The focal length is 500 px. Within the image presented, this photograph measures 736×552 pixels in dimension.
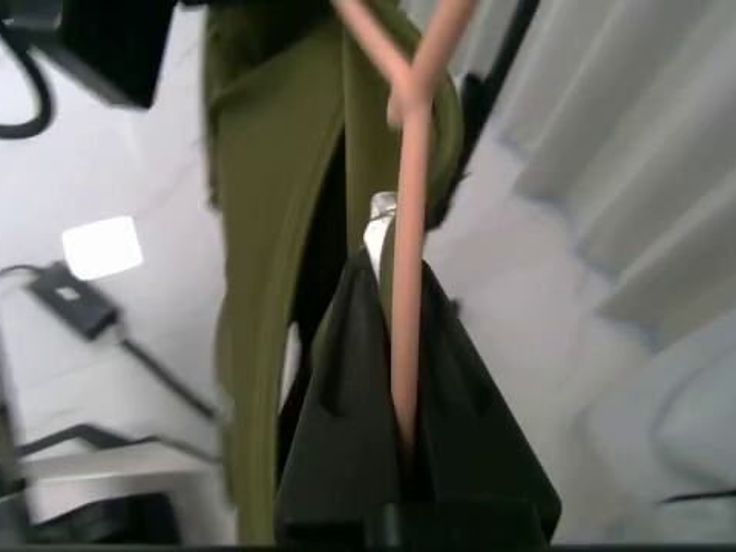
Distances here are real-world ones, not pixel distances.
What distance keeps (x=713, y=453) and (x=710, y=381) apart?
0.294ft

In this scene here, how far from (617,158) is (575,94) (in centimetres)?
19.1

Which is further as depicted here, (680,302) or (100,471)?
(680,302)

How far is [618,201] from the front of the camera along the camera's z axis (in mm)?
1222

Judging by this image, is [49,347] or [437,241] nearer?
[49,347]

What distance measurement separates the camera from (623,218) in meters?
1.24

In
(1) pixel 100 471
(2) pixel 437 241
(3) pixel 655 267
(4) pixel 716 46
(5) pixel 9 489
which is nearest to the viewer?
(5) pixel 9 489

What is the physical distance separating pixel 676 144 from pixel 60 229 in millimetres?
1459

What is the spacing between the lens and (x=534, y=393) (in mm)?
1211

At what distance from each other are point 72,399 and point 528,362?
1062 mm

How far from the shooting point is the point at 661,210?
1154 millimetres

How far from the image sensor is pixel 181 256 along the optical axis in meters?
1.27

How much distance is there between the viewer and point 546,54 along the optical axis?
1.30 metres

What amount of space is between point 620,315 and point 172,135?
1.35m

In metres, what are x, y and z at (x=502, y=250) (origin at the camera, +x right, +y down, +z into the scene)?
(0.372, -0.071, 1.404)

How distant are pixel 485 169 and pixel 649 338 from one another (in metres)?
0.65

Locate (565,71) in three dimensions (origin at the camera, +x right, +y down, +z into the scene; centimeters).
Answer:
(49.4, -51.5, 127.0)

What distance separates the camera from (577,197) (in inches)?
55.66

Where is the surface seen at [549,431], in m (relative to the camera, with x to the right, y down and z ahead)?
(0.420, 0.361, 1.171)

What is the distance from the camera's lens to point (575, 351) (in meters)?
1.28

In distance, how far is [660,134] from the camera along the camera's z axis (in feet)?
3.60

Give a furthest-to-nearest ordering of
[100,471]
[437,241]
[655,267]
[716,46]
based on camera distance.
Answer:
[437,241] → [655,267] → [716,46] → [100,471]

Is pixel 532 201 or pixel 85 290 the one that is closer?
pixel 85 290
